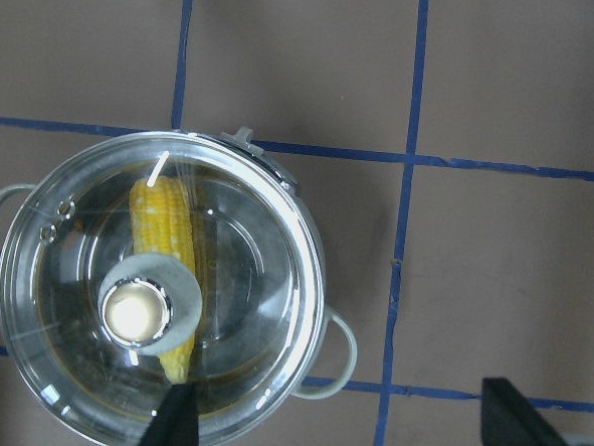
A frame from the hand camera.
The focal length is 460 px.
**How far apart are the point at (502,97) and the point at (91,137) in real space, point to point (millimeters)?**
They're about 420mm apart.

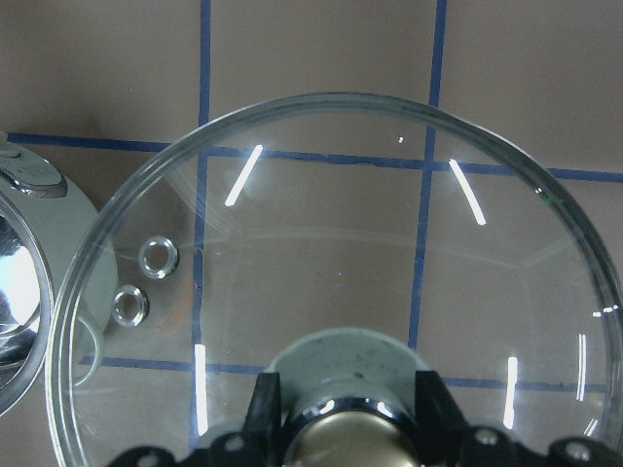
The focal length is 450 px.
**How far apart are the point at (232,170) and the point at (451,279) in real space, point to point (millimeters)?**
They're about 261mm apart.

